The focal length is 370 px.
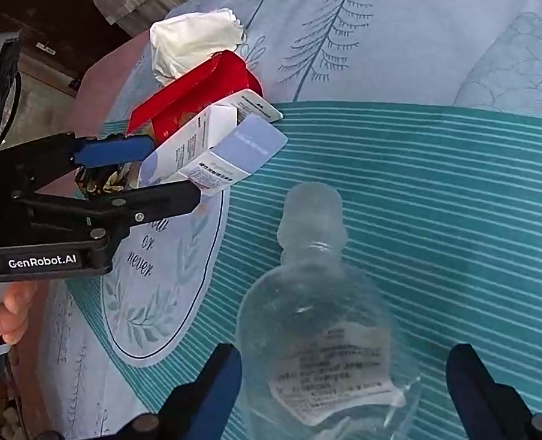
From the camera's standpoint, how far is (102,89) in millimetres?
1267

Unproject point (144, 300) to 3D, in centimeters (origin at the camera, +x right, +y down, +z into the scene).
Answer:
(-9.9, 5.9, 26.4)

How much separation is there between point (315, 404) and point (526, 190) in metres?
0.10

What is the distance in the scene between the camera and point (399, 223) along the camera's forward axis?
5.63 inches

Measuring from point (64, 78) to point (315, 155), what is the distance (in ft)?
10.75

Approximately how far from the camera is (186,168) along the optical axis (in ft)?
0.70

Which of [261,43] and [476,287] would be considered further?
[261,43]

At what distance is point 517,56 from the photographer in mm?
126

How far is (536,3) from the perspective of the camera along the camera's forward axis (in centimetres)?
12.5

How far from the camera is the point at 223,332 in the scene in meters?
0.19

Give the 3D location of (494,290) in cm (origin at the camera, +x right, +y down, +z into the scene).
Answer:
(7.7, 2.4, 10.8)

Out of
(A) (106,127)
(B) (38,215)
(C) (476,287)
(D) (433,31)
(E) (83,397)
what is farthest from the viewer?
(A) (106,127)

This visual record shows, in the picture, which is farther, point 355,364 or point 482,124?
point 482,124

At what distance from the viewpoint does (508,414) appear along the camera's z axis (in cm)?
6.4

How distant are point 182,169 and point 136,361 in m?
0.15

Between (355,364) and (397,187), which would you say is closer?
(355,364)

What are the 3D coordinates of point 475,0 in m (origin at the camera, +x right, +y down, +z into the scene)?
(0.102, -0.124, 0.151)

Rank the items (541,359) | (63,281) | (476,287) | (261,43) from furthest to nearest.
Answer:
(63,281) > (261,43) > (476,287) > (541,359)

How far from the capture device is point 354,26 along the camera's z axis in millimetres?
205

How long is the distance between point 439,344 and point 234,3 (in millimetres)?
376

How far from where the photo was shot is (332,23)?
221mm

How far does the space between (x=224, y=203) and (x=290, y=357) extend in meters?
0.14
